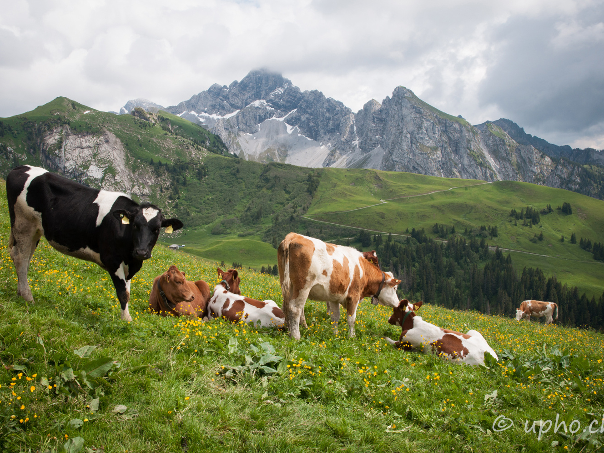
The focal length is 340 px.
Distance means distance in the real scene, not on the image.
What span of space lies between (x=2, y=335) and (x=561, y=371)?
47.0 feet

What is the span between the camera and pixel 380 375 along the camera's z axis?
312 inches

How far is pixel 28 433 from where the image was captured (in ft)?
13.3

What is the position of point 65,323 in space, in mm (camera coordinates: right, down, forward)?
(-4695, 1925, 6540)

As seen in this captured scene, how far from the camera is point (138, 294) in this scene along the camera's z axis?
38.7 ft

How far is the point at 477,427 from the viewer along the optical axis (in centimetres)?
649

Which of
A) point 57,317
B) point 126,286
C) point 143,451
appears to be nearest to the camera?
point 143,451

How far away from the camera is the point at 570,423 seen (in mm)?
7107

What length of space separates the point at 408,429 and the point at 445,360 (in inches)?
190

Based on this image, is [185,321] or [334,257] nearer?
[185,321]

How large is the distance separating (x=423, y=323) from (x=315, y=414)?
722 centimetres

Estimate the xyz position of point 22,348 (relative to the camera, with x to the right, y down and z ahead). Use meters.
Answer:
(-4.56, 1.99, 5.34)

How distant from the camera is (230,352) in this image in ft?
23.4

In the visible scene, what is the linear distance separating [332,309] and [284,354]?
16.8ft

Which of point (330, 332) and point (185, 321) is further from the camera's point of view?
point (330, 332)

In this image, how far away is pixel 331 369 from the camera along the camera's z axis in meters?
7.45

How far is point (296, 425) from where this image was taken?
5396 mm

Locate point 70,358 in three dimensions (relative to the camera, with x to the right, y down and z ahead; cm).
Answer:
(-374, 213, 532)

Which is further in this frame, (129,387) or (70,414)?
(129,387)

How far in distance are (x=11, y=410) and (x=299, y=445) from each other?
12.6 ft

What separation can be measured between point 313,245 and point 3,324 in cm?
751

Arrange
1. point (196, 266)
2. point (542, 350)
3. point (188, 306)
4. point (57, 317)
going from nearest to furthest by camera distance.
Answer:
point (57, 317), point (188, 306), point (542, 350), point (196, 266)

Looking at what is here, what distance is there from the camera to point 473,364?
1057 cm
